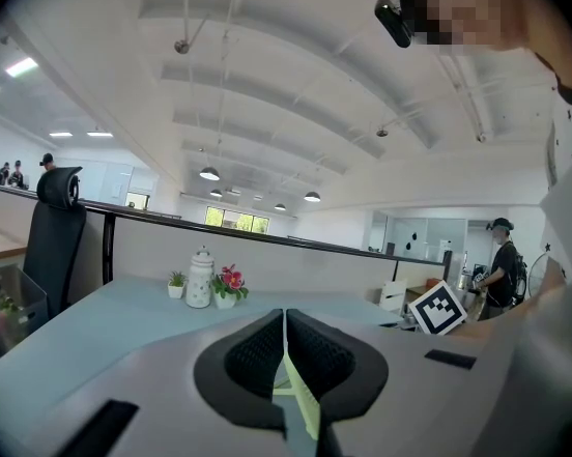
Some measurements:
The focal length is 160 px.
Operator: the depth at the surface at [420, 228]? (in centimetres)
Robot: Approx. 402.7 centimetres.
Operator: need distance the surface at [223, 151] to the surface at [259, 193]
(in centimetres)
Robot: Approx. 212.8 centimetres.
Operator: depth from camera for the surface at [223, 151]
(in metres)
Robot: Approx. 4.590 metres.
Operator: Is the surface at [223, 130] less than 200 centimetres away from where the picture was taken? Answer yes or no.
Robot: No.
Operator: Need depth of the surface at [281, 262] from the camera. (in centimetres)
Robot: Approx. 72.2 centimetres.
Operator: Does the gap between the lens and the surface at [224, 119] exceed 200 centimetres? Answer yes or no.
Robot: Yes.
